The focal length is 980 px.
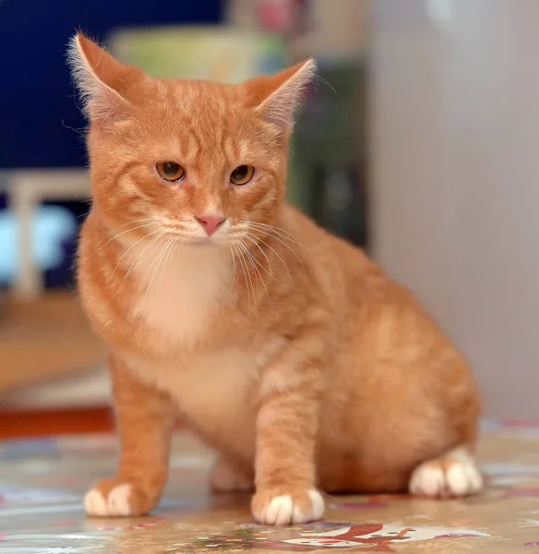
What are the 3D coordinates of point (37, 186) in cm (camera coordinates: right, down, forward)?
(-88, -34, 373)

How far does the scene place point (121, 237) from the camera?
1394mm

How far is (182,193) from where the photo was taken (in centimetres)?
131

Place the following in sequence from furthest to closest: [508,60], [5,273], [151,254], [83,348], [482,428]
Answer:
[5,273] → [83,348] → [508,60] → [482,428] → [151,254]

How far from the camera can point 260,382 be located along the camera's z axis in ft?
4.66

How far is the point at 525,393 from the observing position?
2.63 meters

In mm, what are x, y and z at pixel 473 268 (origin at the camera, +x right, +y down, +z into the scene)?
(569, -25, 2752)

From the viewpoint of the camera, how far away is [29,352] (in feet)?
9.93

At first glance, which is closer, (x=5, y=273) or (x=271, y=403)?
(x=271, y=403)

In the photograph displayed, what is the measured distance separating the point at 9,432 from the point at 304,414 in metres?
2.02

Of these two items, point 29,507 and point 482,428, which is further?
point 482,428

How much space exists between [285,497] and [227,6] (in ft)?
9.88

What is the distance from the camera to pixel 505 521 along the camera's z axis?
1.30 metres

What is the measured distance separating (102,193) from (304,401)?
1.35ft

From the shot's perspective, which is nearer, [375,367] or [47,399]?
[375,367]

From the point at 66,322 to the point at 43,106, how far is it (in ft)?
3.02

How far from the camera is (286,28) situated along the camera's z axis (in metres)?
3.58

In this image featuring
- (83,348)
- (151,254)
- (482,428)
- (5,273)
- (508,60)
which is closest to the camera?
(151,254)

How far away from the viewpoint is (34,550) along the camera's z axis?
1190 millimetres

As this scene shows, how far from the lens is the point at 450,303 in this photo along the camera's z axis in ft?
9.27

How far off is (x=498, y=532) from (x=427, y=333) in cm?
47

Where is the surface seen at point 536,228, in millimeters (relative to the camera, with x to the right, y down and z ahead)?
(693, -126, 2553)

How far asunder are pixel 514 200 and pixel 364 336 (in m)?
1.17
